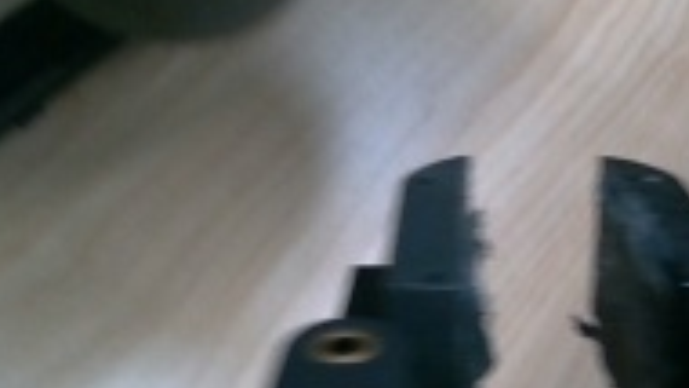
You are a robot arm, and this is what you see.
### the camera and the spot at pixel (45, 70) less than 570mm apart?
yep

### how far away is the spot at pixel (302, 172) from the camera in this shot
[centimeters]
29.4cm

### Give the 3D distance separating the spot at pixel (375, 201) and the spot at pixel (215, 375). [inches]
3.3in

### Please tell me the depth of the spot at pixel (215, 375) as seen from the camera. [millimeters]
254mm

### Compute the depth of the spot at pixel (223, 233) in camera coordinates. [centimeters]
27.6cm

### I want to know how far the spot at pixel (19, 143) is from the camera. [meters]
0.279m

